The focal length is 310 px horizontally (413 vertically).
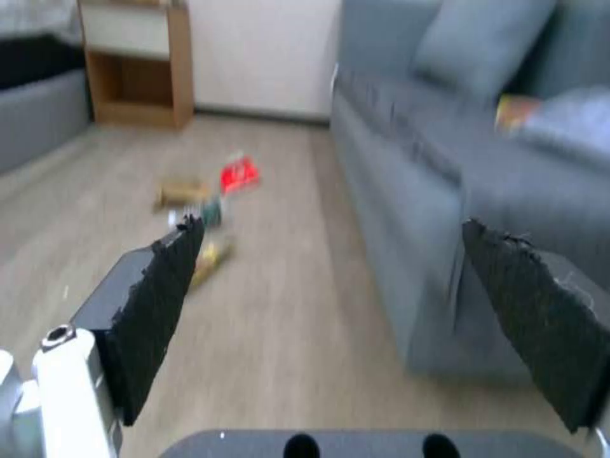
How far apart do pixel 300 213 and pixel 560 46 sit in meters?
0.96

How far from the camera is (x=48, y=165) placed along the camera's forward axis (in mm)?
1131

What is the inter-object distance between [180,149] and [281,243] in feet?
2.45

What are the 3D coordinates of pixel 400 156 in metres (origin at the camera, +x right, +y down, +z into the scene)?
(0.192, -0.112, 0.619)

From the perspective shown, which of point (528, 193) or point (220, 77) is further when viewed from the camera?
point (220, 77)

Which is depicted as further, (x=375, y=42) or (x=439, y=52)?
(x=375, y=42)

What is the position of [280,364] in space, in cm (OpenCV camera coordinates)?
(-4.8, 19.5, 59.9)

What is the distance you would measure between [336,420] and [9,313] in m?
0.67

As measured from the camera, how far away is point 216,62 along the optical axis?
1748mm

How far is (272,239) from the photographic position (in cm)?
92.7

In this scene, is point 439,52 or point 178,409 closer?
point 178,409

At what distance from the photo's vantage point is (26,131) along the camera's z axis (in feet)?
3.61

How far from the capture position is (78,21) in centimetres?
137.3

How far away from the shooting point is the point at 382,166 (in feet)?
2.35

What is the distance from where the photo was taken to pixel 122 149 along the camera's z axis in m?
1.32

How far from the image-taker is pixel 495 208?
0.43m

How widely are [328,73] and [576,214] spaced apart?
5.027ft

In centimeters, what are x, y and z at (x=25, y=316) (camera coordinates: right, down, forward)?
(-56.7, 12.9, 62.4)

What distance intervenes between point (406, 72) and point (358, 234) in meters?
0.96

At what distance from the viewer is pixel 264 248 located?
0.89 metres

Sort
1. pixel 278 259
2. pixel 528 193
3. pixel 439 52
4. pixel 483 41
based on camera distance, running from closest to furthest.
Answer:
pixel 528 193 → pixel 278 259 → pixel 483 41 → pixel 439 52

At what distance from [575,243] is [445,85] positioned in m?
0.94

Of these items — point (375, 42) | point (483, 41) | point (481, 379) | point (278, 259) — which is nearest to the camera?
point (481, 379)
